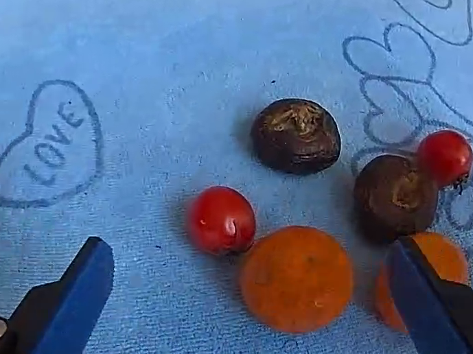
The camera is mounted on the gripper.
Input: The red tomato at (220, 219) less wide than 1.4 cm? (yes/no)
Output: No.
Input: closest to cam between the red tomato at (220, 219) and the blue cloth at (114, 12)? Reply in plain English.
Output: Closer: the red tomato
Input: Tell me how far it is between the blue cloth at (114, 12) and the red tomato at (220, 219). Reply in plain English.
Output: My estimate is 17.9 cm.
